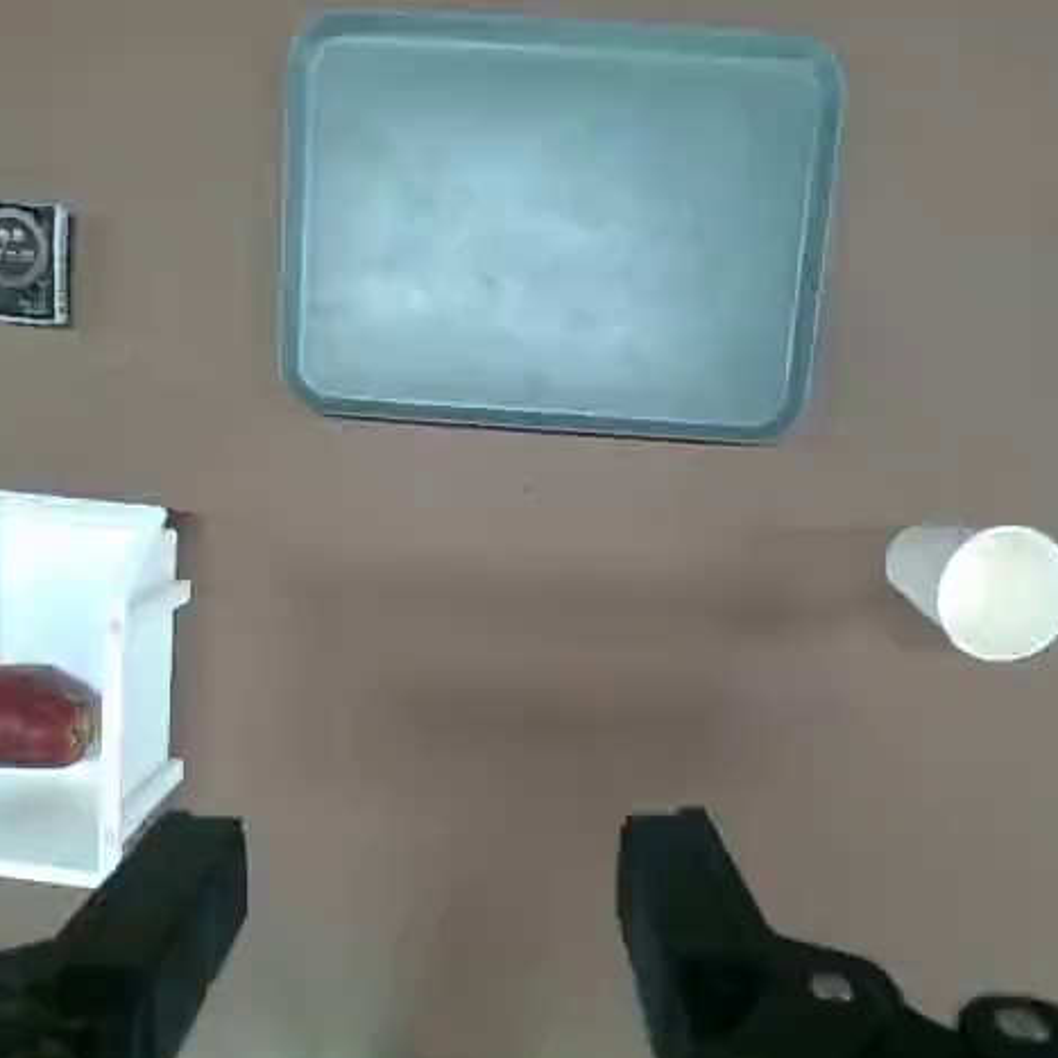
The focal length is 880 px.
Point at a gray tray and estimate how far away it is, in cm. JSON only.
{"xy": [560, 225], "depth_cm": 56.8}
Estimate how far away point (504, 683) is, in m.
0.62
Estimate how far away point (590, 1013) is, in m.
0.67
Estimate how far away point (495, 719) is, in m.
0.63
